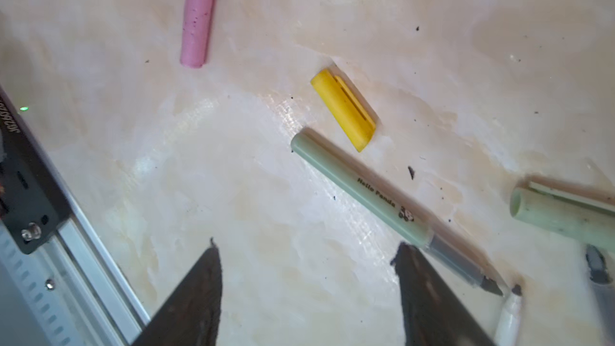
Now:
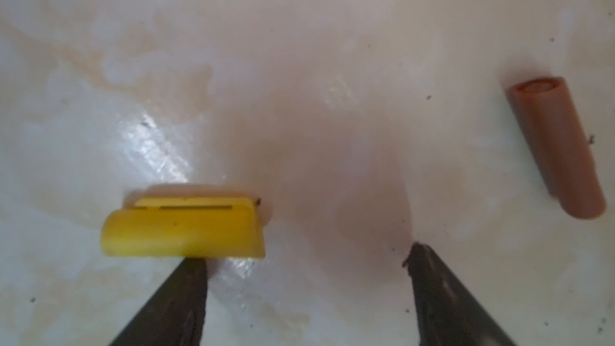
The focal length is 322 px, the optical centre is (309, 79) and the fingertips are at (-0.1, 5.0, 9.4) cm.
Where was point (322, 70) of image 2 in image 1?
out of view
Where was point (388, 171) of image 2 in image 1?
out of view
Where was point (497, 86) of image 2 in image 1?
out of view
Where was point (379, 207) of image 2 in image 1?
[504, 27]
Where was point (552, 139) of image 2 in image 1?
out of view
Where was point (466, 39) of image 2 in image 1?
out of view
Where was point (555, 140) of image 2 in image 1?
out of view
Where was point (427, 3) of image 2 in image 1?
out of view
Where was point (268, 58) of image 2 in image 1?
out of view
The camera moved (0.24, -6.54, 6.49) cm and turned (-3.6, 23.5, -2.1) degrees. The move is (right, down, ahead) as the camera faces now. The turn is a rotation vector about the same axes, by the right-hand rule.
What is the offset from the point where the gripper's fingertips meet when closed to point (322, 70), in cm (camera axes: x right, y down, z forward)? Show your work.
Match in image 1: out of view, so can't triangulate
Depth by eye: about 8.8 cm
Right of the camera = (x - centre x) * depth / focal length = (322 - 309) * 8.8 / 322 = 0.4 cm
Down from the camera = (y - centre y) * depth / focal length = (70 - 79) * 8.8 / 322 = -0.2 cm
Offset = (right, down, depth) - fingertips = (0.4, -0.2, 8.8) - (-0.1, 5.0, 9.4) = (0.5, -5.2, -0.6) cm
Would closing now pinch that exact spot? no
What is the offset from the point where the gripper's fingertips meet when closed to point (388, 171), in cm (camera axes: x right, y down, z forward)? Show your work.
Match in image 1: out of view, so can't triangulate
Depth by eye: about 9.6 cm
Right of the camera: about 2.4 cm
Down from the camera: about 2.5 cm
Offset = (right, down, depth) - fingertips = (2.4, 2.5, 9.6) - (-0.1, 5.0, 9.4) = (2.5, -2.5, 0.2) cm
Would closing now pinch that exact spot? no
